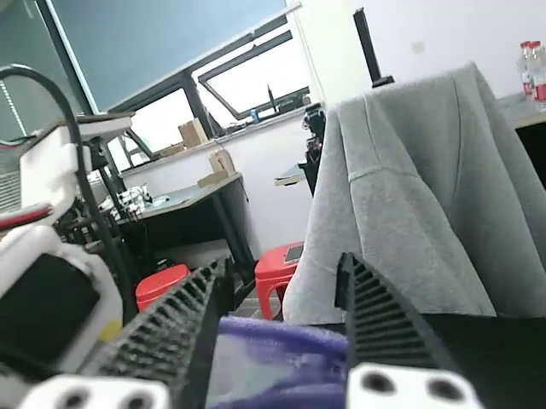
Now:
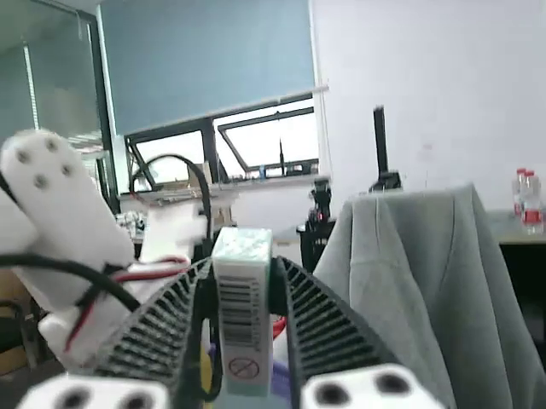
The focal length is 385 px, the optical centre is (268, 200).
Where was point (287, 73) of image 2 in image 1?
[255, 0]
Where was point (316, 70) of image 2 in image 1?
out of view
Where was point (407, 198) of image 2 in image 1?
[400, 90]
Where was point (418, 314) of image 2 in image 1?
[434, 218]
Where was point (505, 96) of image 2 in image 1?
out of view
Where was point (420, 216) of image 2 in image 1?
[418, 109]
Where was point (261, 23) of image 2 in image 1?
out of view
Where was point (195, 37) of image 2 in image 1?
out of view
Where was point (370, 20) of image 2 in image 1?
out of view
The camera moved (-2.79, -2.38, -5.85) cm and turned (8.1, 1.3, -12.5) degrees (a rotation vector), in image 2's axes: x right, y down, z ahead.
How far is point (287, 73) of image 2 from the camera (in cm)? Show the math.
In image 1: (255, 0)
Lens distortion: small
With the camera's turn undone = (255, 0) rotated by (-8.1, -1.3, 12.5) degrees = (283, 65)
Shift in y = 65 − 73 = -8 px, too small to triangulate
Depth ≈ 223.2 cm
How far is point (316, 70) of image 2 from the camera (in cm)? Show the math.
In image 1: out of view, so can't triangulate
Depth ≈ 217.3 cm
